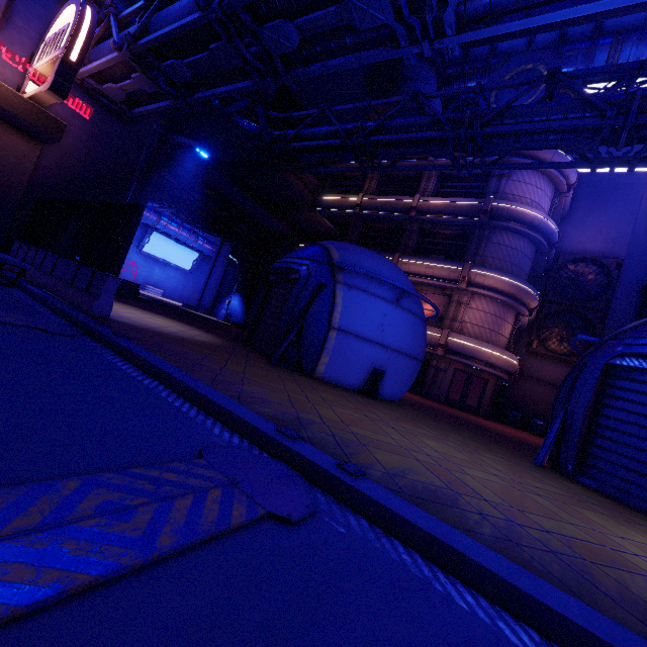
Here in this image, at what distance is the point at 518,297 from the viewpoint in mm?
21094

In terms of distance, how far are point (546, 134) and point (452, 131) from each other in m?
3.39

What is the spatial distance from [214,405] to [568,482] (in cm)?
807

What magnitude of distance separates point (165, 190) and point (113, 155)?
24.6 feet

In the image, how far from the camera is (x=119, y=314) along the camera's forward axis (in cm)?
916

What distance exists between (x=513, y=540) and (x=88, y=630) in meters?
3.27

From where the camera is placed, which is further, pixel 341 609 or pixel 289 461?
pixel 289 461

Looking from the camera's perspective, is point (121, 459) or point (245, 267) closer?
point (121, 459)

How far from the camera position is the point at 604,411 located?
7867 millimetres

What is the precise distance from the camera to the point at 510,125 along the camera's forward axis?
11.8m

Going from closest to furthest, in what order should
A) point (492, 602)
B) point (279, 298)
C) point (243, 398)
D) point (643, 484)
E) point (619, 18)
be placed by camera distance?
point (492, 602), point (243, 398), point (643, 484), point (279, 298), point (619, 18)

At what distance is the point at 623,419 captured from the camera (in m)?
7.53

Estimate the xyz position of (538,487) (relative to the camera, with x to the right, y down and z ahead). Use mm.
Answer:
(3733, 2854, 5621)

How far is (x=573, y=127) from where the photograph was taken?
10.9 m

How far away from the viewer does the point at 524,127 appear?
11562 millimetres

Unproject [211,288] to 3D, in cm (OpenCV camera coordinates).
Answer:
(-1178, -368, 3412)

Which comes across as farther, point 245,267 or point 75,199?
point 245,267

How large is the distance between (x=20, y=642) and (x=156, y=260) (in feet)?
147

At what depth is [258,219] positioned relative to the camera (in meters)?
28.1

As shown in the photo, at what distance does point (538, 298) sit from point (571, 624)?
2441cm

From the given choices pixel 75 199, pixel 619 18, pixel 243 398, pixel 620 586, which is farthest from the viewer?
pixel 619 18

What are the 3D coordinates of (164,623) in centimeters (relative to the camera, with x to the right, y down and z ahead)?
(-62, 117, 126)

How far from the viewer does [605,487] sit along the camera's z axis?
24.2 feet
